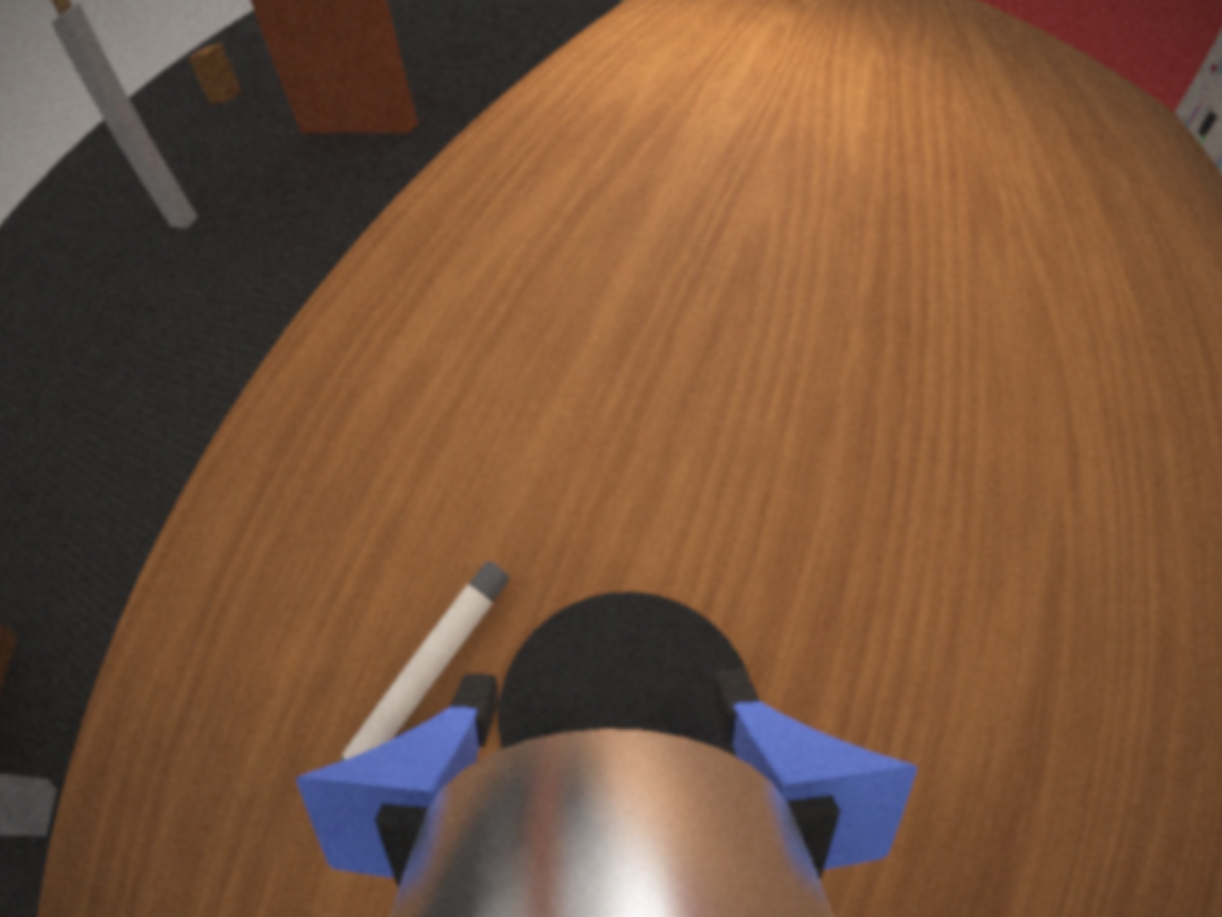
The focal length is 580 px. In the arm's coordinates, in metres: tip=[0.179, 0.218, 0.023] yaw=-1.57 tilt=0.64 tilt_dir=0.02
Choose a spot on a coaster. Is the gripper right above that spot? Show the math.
Coaster: at (618, 671)
Where the gripper would land if lowered vertically: (608, 704)
Offset right in the picture ~ 0.004 m
Offset up in the picture ~ 0.014 m
Picture right, in the arm's axes = (cos(yaw), sin(yaw)) = (cos(-1.57), sin(-1.57)) = (0.001, -1.000)
Picture up, in the arm's axes = (-sin(yaw), cos(yaw)) = (1.000, 0.001)
Move = offset right * picture right + offset up * picture up = 0.004 * (0.001, -1.000) + 0.014 * (1.000, 0.001) = (0.014, -0.004) m
Target = tip + move = (0.179, 0.218) + (0.014, -0.004) = (0.193, 0.214) m
Distance to move = sqrt(0.014**2 + (-0.004)**2) = 0.015 m
Lined up (within 0.02 m)? 0.015 < 0.02, so yes
